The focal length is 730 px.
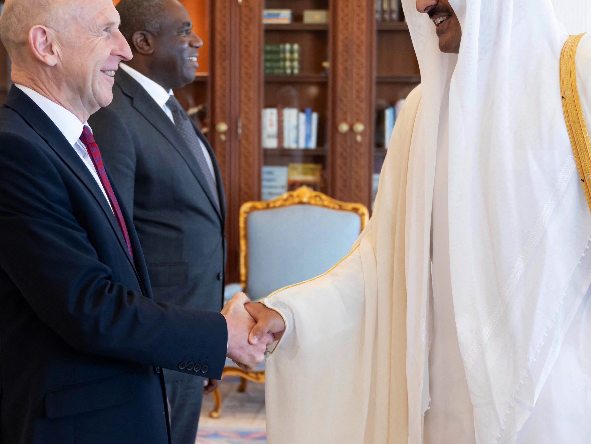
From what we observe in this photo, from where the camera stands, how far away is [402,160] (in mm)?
1639

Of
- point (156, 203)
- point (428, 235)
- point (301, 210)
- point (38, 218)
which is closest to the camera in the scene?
point (38, 218)

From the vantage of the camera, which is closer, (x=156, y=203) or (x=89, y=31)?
(x=89, y=31)

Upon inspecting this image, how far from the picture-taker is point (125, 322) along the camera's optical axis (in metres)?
1.22

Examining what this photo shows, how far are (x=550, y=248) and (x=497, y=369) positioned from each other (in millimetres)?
245

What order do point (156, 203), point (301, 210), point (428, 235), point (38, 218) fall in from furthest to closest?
point (301, 210)
point (156, 203)
point (428, 235)
point (38, 218)

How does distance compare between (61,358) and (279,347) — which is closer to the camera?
(61,358)

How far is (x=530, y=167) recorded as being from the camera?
1344mm

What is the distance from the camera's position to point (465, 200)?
1.38 m

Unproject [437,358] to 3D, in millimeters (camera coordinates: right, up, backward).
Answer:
(292, -279, -1486)

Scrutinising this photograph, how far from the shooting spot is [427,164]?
57.1 inches

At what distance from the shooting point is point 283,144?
439 cm

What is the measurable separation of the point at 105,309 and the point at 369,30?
3330 millimetres

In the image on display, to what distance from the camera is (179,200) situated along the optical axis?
7.04 feet

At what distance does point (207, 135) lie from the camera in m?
4.34

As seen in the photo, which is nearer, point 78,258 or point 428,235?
point 78,258

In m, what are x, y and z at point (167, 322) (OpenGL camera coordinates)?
(-0.22, -0.17, -1.27)

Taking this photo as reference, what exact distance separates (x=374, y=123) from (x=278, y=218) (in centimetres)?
82

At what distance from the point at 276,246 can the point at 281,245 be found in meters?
0.03

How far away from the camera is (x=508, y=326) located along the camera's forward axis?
4.43 feet

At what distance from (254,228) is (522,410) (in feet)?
9.45

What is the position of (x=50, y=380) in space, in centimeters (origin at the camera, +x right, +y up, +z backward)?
(-41, -26, -123)

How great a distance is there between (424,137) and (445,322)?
0.38 metres
